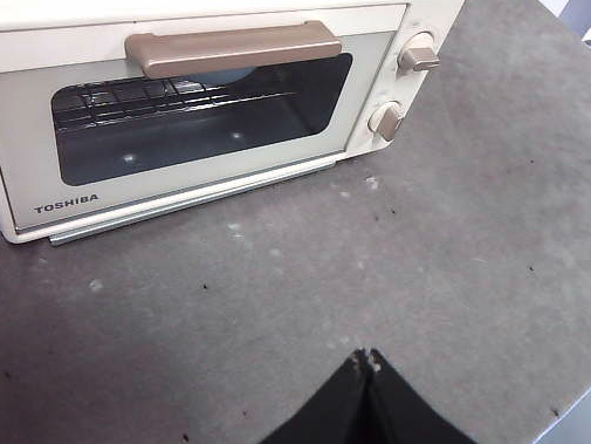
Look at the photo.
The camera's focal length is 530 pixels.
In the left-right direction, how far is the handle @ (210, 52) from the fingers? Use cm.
Around 9.1 cm to the left.

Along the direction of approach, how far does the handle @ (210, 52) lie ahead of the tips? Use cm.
22.7 cm from the fingertips.

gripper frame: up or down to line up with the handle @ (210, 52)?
The gripper should go up.

